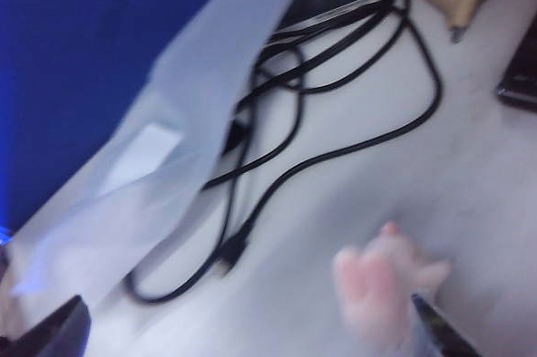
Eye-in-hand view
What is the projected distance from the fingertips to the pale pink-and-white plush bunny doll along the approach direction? around 1.3 in
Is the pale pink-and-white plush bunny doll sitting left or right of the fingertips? right
